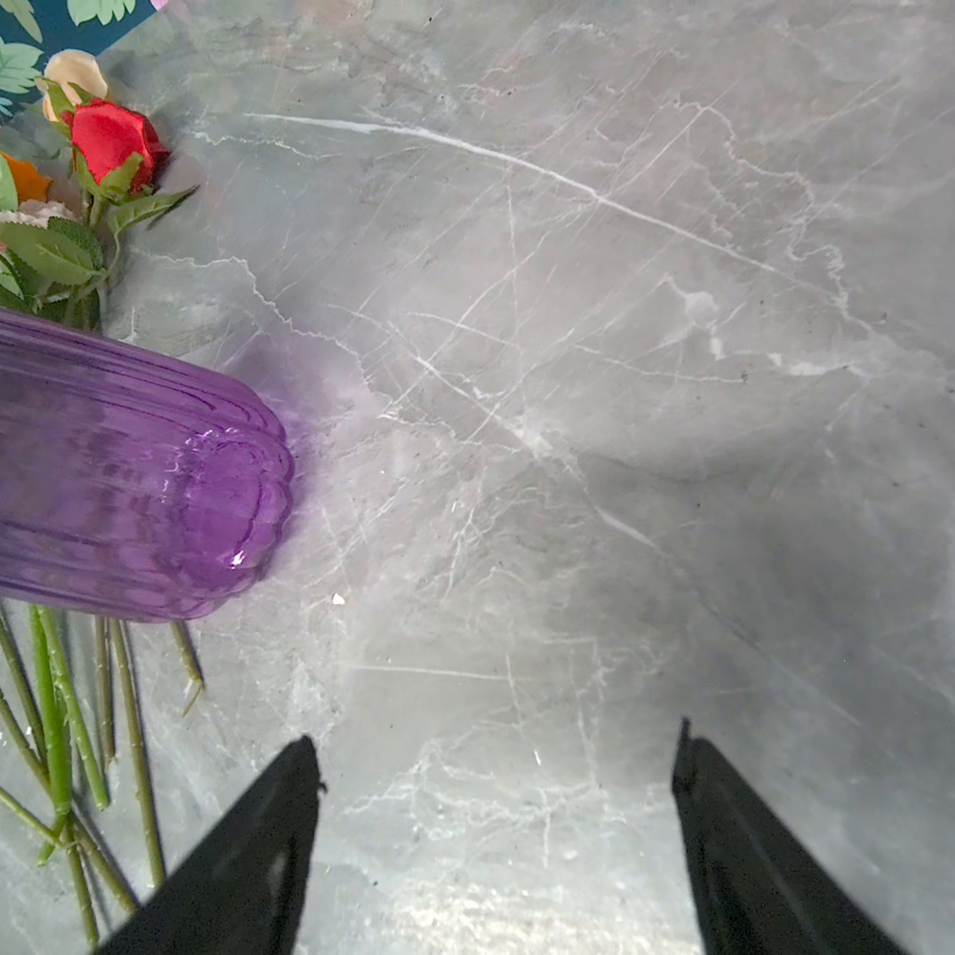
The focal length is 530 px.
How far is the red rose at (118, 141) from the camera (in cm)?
33.9
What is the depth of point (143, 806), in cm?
23.9
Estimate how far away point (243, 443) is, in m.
0.223
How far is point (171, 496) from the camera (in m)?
0.199
